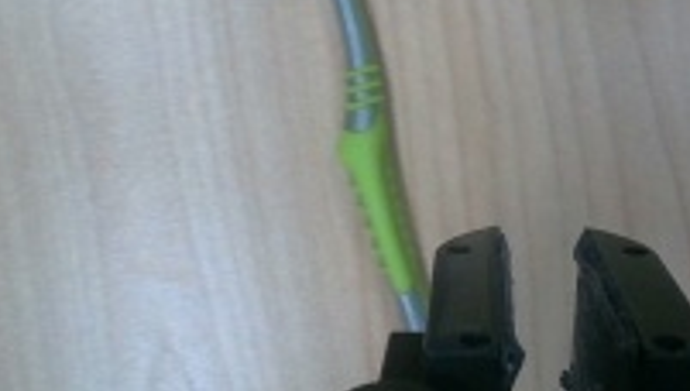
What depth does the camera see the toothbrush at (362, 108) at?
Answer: Approx. 16.7 centimeters.
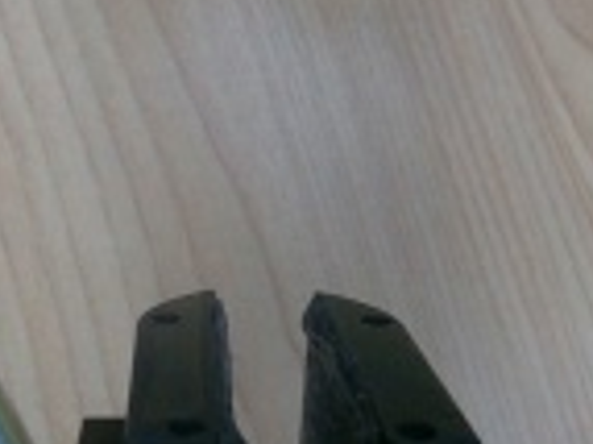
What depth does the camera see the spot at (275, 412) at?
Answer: Approx. 19.3 centimeters.
